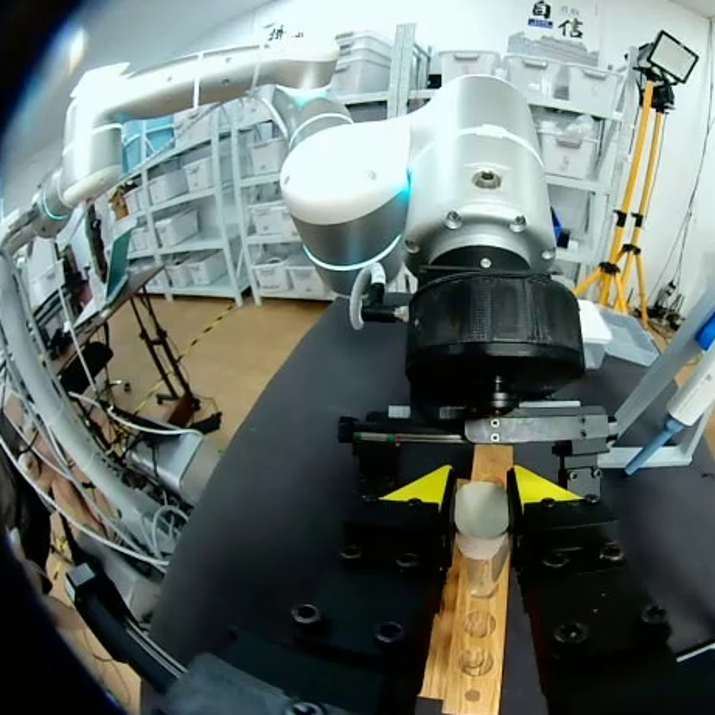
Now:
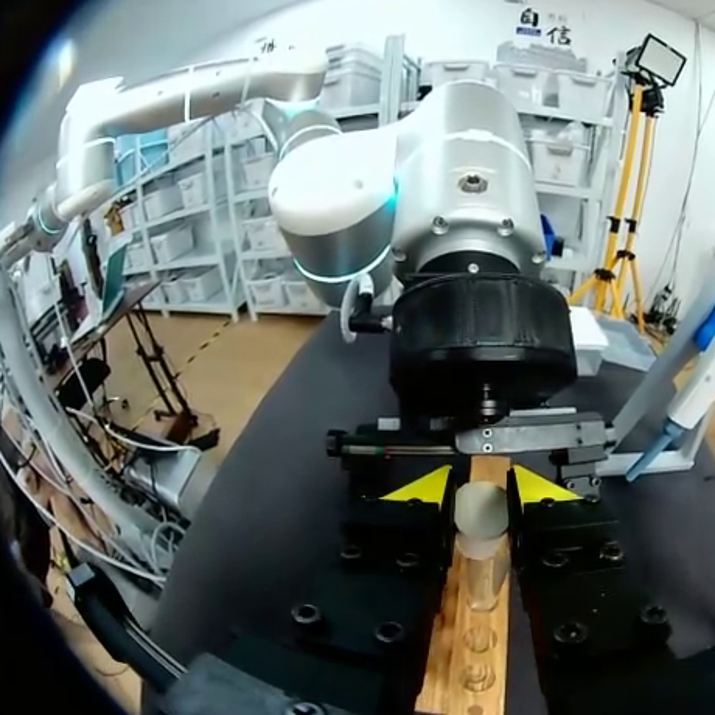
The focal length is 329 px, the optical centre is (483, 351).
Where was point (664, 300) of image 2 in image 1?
[668, 296]
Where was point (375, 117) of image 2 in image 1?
[383, 104]
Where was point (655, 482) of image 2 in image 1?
[653, 476]
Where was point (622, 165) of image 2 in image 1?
[630, 160]
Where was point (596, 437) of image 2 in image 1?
[599, 430]
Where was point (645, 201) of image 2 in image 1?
[652, 196]
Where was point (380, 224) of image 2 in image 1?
[391, 215]
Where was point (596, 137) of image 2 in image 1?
[605, 131]
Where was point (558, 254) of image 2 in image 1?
[564, 245]
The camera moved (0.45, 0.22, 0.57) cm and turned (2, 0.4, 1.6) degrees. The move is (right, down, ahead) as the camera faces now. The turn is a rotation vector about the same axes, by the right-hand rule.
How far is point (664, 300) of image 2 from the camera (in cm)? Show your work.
In image 1: (668, 296)
Lens distortion: too large to triangulate
Estimated depth ≈ 233.0 cm
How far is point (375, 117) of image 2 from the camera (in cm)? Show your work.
In image 1: (383, 104)
Lens distortion: too large to triangulate
Estimated depth ≈ 160.6 cm
